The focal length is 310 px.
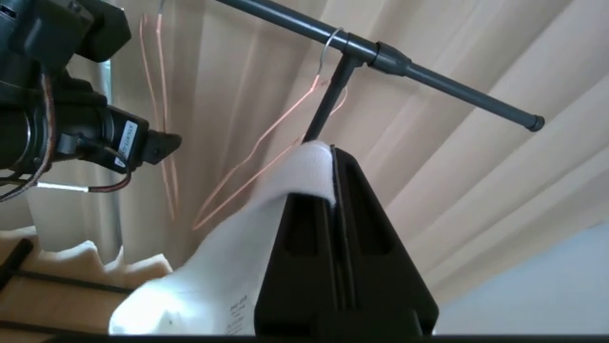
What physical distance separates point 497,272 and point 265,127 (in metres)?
1.040

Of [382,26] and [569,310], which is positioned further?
[569,310]

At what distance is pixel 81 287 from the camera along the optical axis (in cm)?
113.3

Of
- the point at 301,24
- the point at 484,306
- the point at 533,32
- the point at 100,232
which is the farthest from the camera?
the point at 484,306

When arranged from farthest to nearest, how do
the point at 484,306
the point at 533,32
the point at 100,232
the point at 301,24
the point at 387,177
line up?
1. the point at 484,306
2. the point at 100,232
3. the point at 387,177
4. the point at 533,32
5. the point at 301,24

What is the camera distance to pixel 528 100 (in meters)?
0.652

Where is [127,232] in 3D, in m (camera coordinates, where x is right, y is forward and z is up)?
(-0.589, 1.042, -0.206)

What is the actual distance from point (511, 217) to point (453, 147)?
40.1 cm

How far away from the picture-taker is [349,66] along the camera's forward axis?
0.399 meters

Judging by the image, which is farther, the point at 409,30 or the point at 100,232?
the point at 100,232

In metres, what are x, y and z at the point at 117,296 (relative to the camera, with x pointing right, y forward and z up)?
(-0.696, 1.157, -0.474)

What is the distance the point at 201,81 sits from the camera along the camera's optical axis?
25.56 inches

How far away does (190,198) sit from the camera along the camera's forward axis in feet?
3.042

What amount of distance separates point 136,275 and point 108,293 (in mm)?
112

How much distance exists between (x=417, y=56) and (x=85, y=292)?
133.2cm

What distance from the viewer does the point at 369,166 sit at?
2.703 feet

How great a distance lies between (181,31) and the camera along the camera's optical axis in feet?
1.973

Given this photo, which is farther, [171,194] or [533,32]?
[171,194]

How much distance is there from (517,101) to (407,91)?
0.235 meters

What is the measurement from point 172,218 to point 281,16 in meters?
0.843

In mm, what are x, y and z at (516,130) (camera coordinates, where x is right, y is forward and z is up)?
(495, 709, 95)

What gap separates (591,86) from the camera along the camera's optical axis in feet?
2.051

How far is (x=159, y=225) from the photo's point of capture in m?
1.108
